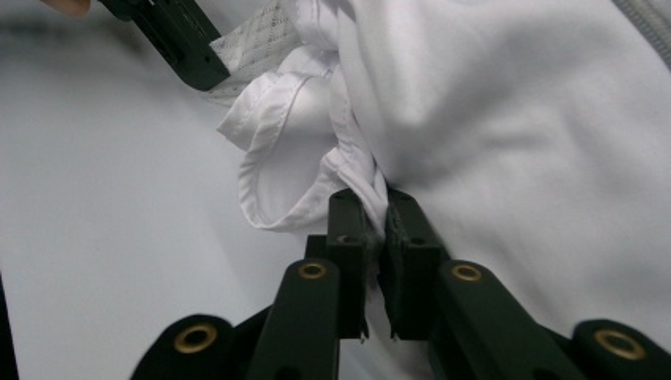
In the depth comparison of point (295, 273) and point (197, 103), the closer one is point (295, 273).
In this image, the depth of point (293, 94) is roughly 10.1 centimeters.
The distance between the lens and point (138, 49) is 21.2 centimeters.
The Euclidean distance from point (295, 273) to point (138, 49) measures 21.1 centimeters.
